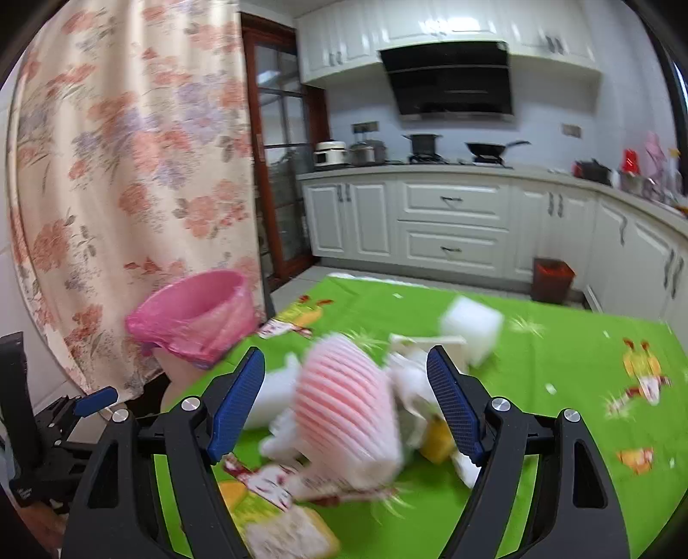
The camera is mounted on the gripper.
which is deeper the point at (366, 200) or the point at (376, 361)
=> The point at (366, 200), I'd say.
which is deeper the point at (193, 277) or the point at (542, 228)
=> The point at (542, 228), I'd say.
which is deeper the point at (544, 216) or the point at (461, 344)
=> The point at (544, 216), I'd say.
